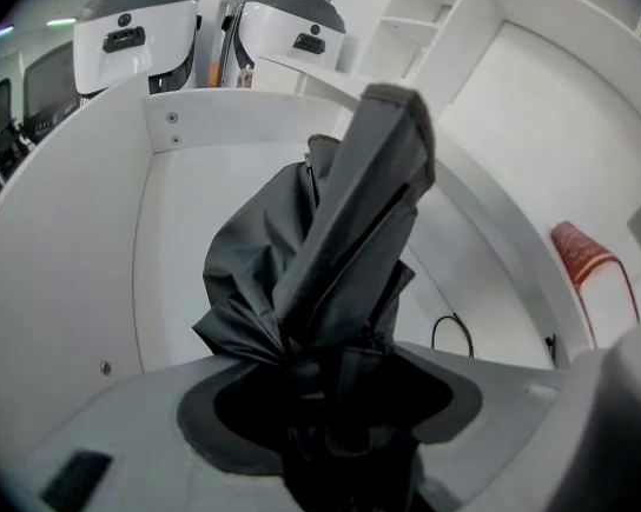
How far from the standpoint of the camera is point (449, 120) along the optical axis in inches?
17.41

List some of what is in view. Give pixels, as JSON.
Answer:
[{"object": "umbrella", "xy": [341, 241]}]

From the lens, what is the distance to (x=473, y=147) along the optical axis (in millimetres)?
410

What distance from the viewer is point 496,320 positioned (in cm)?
42.8

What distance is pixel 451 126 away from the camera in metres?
0.443
